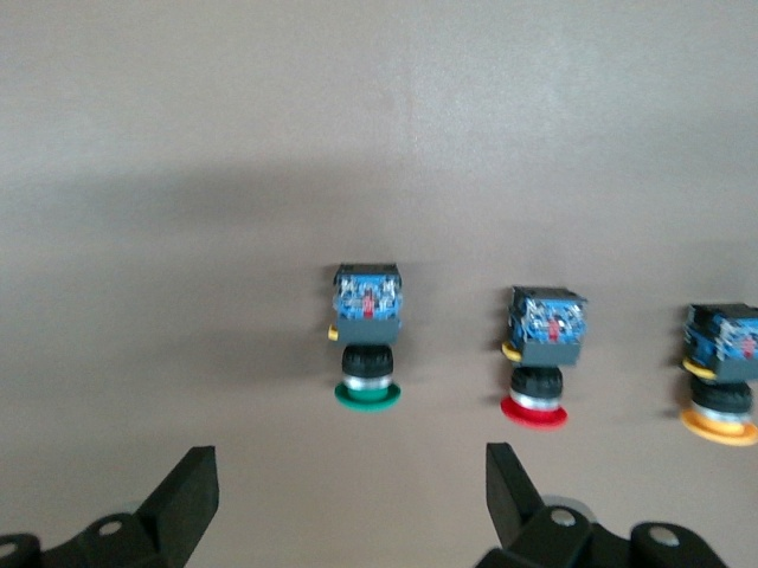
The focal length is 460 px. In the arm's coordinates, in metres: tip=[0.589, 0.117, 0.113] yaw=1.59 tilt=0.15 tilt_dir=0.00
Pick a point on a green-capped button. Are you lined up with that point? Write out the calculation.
Green-capped button: at (368, 343)
Going straight down, the gripper lands at: (360, 352)
Gap right in the picture ≈ 0.004 m
Gap up in the picture ≈ 0.003 m
Picture right, in the arm's axes = (cos(yaw), sin(yaw)) = (cos(1.59), sin(1.59)) = (-0.019, 1.000)
Picture up, in the arm's axes = (-sin(yaw), cos(yaw)) = (-1.000, -0.019)
Move = gap right × picture right + gap up × picture up = 0.004 × (-0.019, 1.000) + 0.003 × (-1.000, -0.019) = (-0.003, 0.004) m
Target = tip + move = (0.589, 0.117) + (-0.003, 0.004) = (0.586, 0.121) m
Length of the move = √((-0.003)² + 0.004²) = 0.005 m
Lined up (within 0.02 m)? 0.005 < 0.02, so yes
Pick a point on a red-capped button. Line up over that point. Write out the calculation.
Red-capped button: at (538, 355)
Going straight down, the gripper lands at: (360, 352)
Gap right in the picture ≈ 0.097 m
Gap up in the picture ≈ -0.004 m
Picture right, in the arm's axes = (cos(yaw), sin(yaw)) = (cos(1.59), sin(1.59)) = (-0.019, 1.000)
Picture up, in the arm's axes = (-sin(yaw), cos(yaw)) = (-1.000, -0.019)
Move = gap right × picture right + gap up × picture up = 0.097 × (-0.019, 1.000) + (-0.004) × (-1.000, -0.019) = (0.002, 0.097) m
Target = tip + move = (0.589, 0.117) + (0.002, 0.097) = (0.591, 0.214) m
Length of the move = √(0.002² + 0.097²) = 0.097 m
Lined up before moving (within 0.02 m)? 0.097 ≥ 0.02, so no
